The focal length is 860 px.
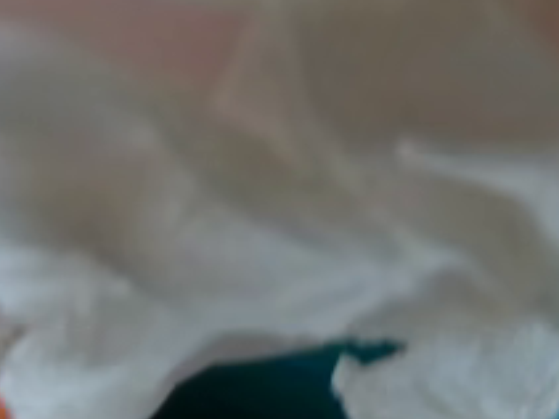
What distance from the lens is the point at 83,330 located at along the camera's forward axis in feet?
0.396

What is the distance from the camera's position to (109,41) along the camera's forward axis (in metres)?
0.135

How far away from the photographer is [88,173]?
0.105 metres

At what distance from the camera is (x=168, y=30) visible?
134 millimetres
